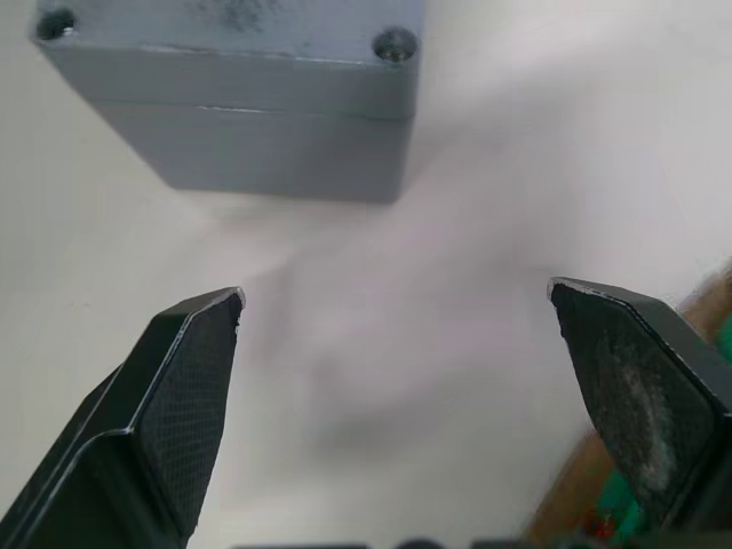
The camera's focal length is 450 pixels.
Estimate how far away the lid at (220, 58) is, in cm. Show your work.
True size ≈ 6.5 cm
Edge pixels: (53, 58), (418, 58)
Apparent size = 418 − 53 = 365 px
Distance = focal length × true size ÷ apparent size = 450 × 6.5 ÷ 365 = 8.0 cm
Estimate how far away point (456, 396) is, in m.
0.111
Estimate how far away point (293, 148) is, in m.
0.102
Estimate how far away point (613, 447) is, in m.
0.077
